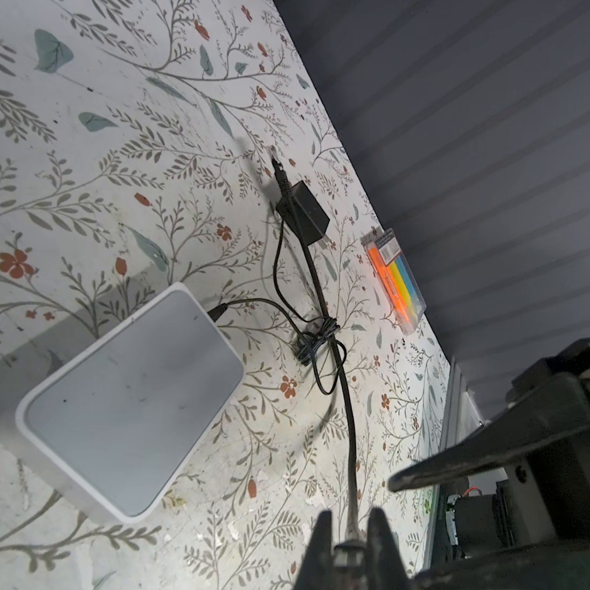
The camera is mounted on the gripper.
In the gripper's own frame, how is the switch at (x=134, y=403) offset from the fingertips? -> left: 0.100 m, down: 0.021 m, forward: 0.078 m
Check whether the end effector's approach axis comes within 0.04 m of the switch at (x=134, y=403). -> no
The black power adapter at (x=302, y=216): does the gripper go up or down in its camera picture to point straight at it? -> up
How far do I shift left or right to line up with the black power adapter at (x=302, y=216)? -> left: 0.040 m
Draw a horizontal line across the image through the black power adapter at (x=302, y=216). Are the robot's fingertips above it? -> no
